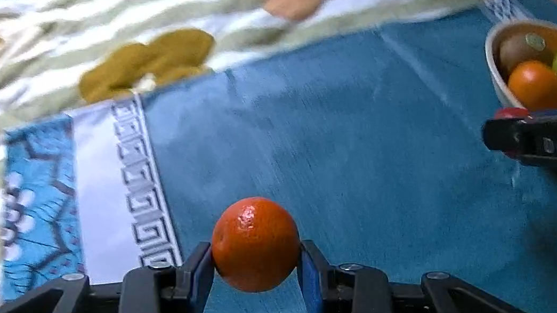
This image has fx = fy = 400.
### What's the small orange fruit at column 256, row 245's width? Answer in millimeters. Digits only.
32

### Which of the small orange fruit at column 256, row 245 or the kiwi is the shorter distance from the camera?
small orange fruit

